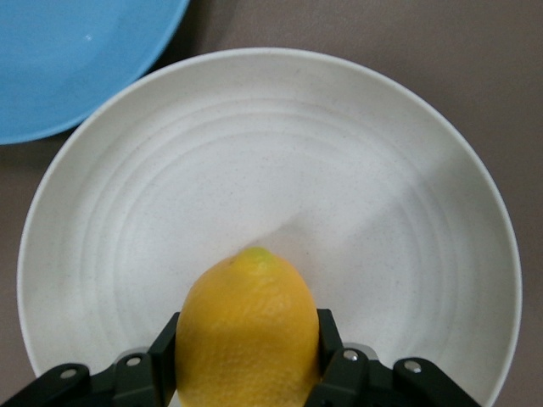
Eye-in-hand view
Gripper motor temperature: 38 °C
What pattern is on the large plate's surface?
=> Faint concentric rings
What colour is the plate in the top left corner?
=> The plate in the top left corner is blue.
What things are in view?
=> Two plates, a lemon and black gripper fingers
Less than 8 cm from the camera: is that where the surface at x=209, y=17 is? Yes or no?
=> no
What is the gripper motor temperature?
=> 38 °C
